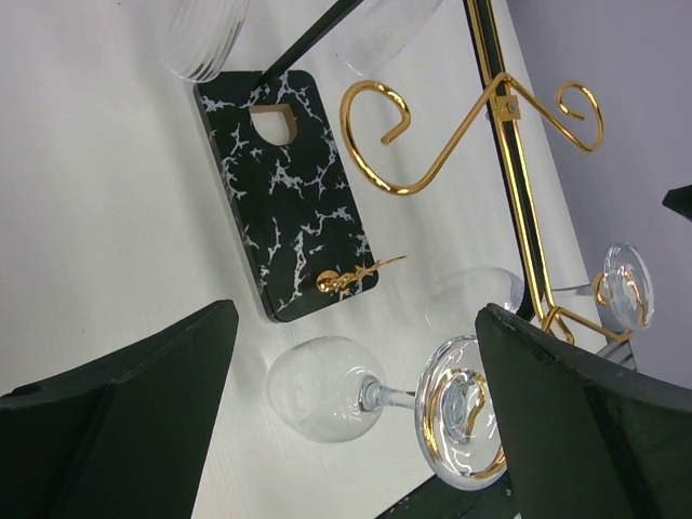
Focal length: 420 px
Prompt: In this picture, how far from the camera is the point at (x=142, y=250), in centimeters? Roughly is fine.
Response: Measured from the camera, the point at (x=142, y=250) is 37 cm away.

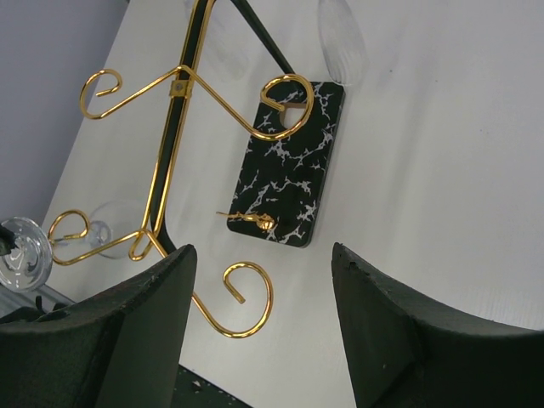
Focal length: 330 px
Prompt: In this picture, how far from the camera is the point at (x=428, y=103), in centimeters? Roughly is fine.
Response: Measured from the camera, the point at (x=428, y=103) is 47 cm away.

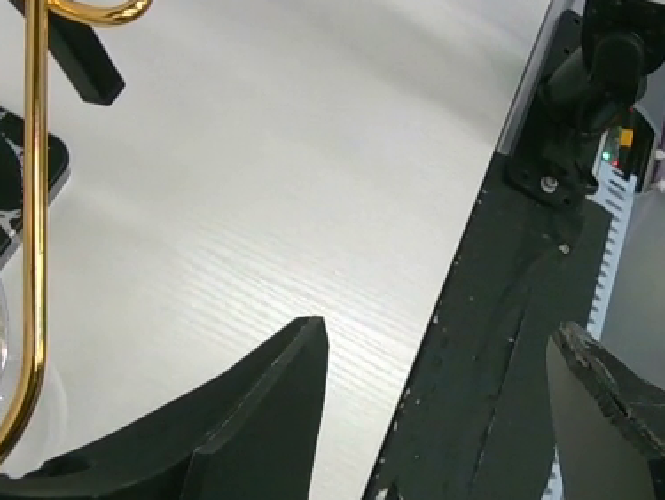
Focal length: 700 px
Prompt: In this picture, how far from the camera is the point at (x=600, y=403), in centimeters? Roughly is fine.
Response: Measured from the camera, the point at (x=600, y=403) is 10 cm away.

